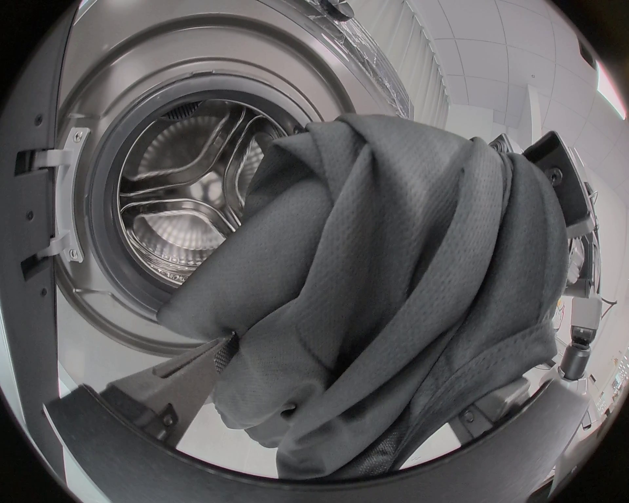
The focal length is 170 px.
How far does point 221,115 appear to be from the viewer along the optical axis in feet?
1.04

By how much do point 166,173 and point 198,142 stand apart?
0.336ft

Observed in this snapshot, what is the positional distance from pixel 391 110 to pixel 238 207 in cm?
42.6

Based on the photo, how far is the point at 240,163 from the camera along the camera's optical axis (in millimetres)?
389

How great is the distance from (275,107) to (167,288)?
281 mm

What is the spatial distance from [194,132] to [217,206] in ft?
0.64

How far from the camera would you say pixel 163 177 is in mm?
292

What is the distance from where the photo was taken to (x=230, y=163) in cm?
36.7

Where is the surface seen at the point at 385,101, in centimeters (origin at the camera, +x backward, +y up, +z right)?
(-22.2, 26.1, 12.5)

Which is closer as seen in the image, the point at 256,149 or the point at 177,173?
the point at 177,173

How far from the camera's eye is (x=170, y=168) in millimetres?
294

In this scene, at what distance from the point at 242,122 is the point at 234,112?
0.03 metres

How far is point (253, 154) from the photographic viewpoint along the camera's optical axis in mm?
415

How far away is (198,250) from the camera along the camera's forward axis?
16.35 inches

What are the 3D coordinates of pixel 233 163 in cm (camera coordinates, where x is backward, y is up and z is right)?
(-37.3, 21.9, -20.1)

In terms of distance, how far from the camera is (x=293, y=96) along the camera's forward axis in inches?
6.12

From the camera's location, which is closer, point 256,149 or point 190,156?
point 190,156

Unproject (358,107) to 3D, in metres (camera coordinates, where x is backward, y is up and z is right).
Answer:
(-0.203, 0.214, 0.067)

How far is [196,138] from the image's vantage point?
11.97 inches

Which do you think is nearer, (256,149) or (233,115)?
(233,115)
